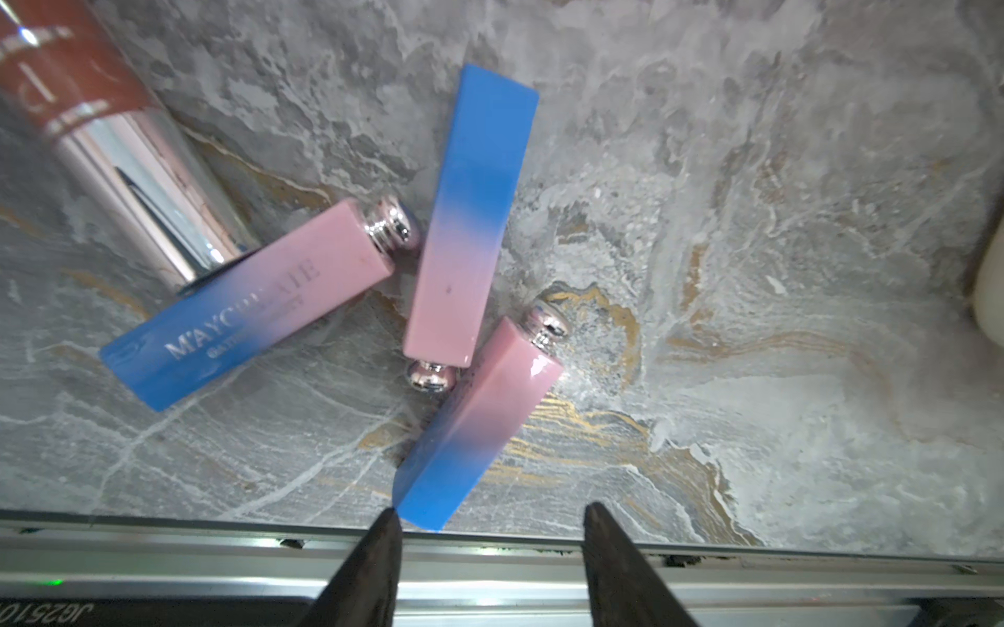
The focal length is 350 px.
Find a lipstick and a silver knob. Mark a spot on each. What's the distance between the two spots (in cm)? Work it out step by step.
Lipstick: pixel (458, 212), depth ~ 8.6 cm
Silver knob: pixel (430, 377), depth ~ 10.1 cm
Offset in the image plane ~ 4.1 cm
Depth offset = 10.1 - 8.6 = 1.5 cm
Total distance = sqrt(offset in the image plane**2 + depth offset**2) = sqrt(4.1**2 + 1.5**2) = 4.4 cm
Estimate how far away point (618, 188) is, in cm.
11.1
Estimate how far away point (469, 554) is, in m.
0.148
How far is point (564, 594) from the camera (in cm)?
16.9
